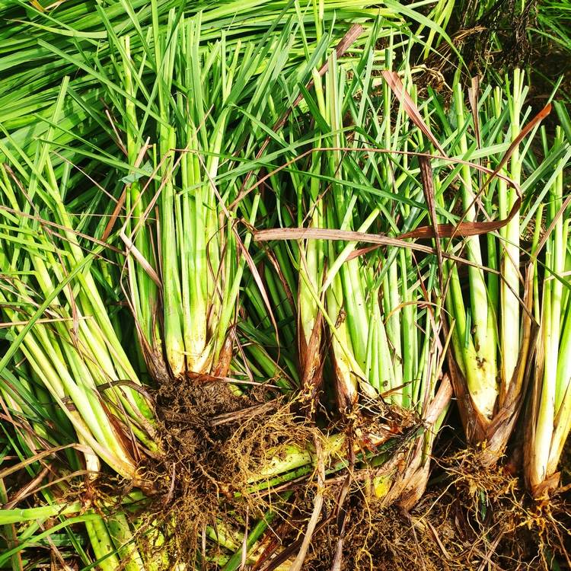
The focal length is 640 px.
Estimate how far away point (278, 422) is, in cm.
59.6
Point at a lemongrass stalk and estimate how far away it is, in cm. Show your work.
Position in the image: (478, 297)
Edge pixels: (457, 82), (487, 420)
Size in pixels = √((487 - 457)² + (420 - 82)²) = 339 px
Real size ≈ 33.0 cm
Depth = focal length · real size / size in pixels = 640 · 33.0 / 339 = 62.3 cm
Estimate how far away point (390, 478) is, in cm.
60.4
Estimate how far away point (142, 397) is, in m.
0.61
